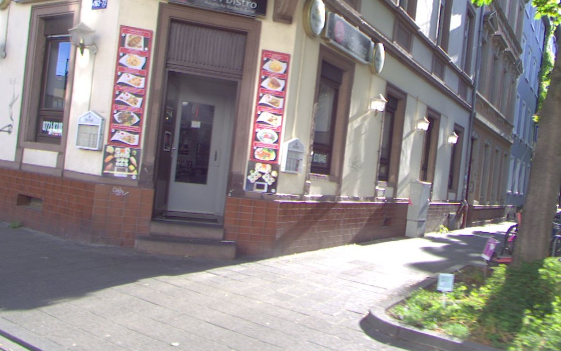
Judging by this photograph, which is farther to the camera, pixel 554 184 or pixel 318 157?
pixel 318 157

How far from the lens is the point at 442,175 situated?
610 inches

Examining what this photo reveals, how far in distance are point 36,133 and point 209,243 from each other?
142 inches

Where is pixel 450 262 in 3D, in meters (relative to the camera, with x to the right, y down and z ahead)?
(3.22, 1.59, 9.34)

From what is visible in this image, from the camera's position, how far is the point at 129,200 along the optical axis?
721cm

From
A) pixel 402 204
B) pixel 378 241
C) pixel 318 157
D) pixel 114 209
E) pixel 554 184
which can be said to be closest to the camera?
pixel 554 184

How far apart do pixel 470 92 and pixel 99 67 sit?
1411 cm

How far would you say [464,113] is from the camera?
1712cm

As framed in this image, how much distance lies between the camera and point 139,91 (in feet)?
23.9

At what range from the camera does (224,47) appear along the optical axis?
301 inches

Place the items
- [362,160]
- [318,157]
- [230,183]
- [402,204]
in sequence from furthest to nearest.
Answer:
[402,204]
[362,160]
[318,157]
[230,183]

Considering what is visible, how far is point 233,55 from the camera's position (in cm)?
766

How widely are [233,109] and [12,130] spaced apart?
3.70 metres

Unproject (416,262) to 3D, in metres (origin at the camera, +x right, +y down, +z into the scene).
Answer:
(2.47, 1.51, 8.95)

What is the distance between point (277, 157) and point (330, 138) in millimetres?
2135

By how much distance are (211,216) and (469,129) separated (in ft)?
40.4

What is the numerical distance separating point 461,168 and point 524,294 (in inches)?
490

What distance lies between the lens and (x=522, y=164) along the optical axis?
30.6 m

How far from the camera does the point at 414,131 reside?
12.9m

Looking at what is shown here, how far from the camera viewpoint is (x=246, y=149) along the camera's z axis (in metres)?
7.61

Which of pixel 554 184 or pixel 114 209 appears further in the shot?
pixel 114 209

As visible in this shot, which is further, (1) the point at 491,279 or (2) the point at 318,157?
(2) the point at 318,157

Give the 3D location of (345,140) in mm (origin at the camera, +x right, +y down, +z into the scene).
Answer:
(1258, -645, 9516)
